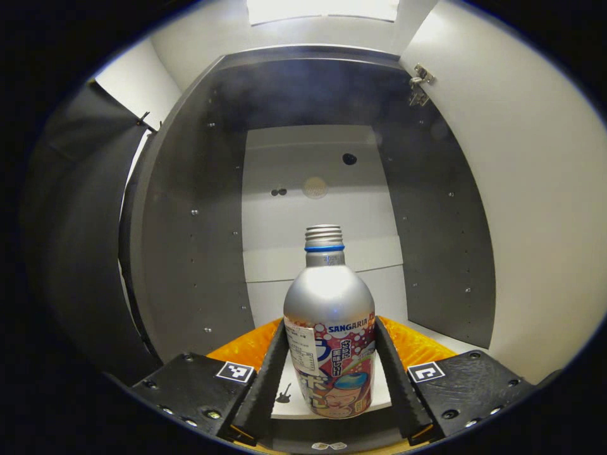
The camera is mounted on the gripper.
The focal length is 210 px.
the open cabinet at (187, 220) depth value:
20.8 centimetres
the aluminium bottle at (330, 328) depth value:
9.7 centimetres
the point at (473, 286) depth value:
18.8 centimetres
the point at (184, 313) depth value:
16.6 centimetres
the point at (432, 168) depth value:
26.0 centimetres
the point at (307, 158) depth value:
45.9 centimetres
